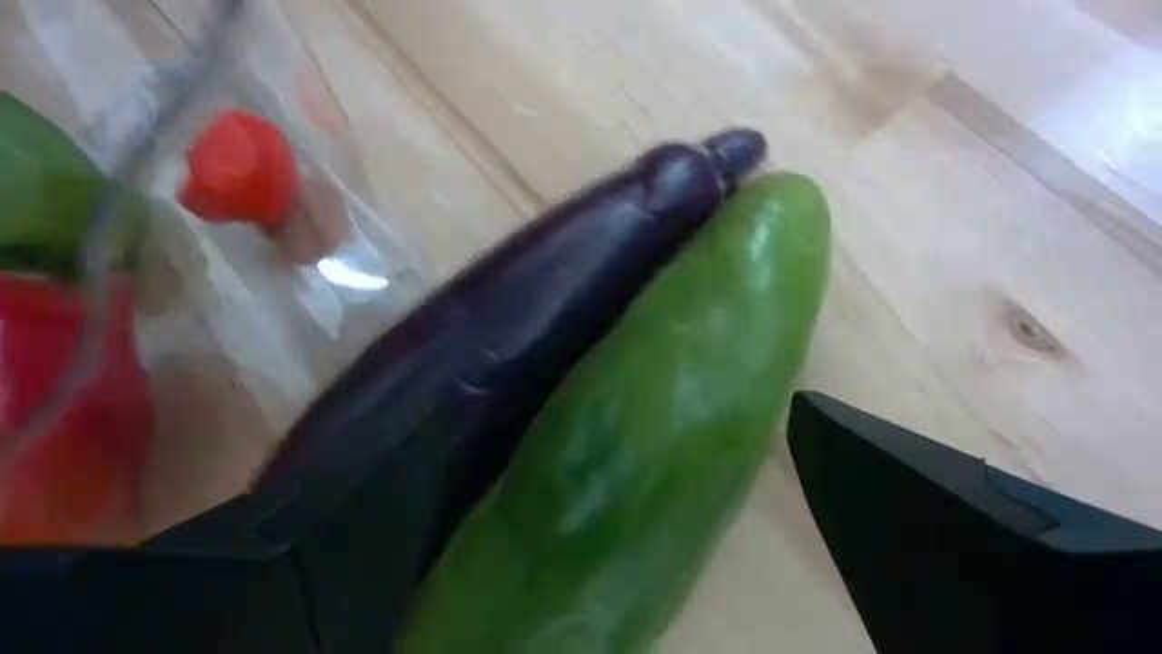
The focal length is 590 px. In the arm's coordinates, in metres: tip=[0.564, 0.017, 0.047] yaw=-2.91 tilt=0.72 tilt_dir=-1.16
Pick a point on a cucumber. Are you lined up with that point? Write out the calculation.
Cucumber: pixel (654, 436)
Going straight down, the gripper lands at: (637, 430)
Offset right in the picture ≈ 0.003 m
Offset up in the picture ≈ -0.001 m
Picture right, in the arm's axes = (cos(yaw), sin(yaw)) = (cos(-2.91), sin(-2.91)) = (-0.973, -0.230)
Picture up, in the arm's axes = (-sin(yaw), cos(yaw)) = (0.230, -0.973)
Move = offset right × picture right + offset up × picture up = 0.003 × (-0.973, -0.230) + (-0.001) × (0.230, -0.973) = (-0.003, 0.000) m
Goal = tip + move = (0.564, 0.017) + (-0.003, 0.000) = (0.561, 0.017) m
Distance to move = √((-0.003)² + 0.000²) = 0.003 m
Lined up (within 0.02 m)? 0.003 < 0.02, so yes
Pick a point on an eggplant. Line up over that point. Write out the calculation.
Eggplant: pixel (492, 346)
Going straight down, the gripper lands at: (637, 430)
Offset right in the picture ≈ -0.030 m
Offset up in the picture ≈ 0.019 m
Picture right, in the arm's axes = (cos(yaw), sin(yaw)) = (cos(-2.91), sin(-2.91)) = (-0.973, -0.230)
Picture up, in the arm's axes = (-sin(yaw), cos(yaw)) = (0.230, -0.973)
Move = offset right × picture right + offset up × picture up = -0.030 × (-0.973, -0.230) + 0.019 × (0.230, -0.973) = (0.034, -0.012) m
Goal = tip + move = (0.564, 0.017) + (0.034, -0.012) = (0.598, 0.005) m
Distance to move = √(0.034² + (-0.012)²) = 0.036 m
Already lined up (within 0.02 m)? 0.036 ≥ 0.02, so no
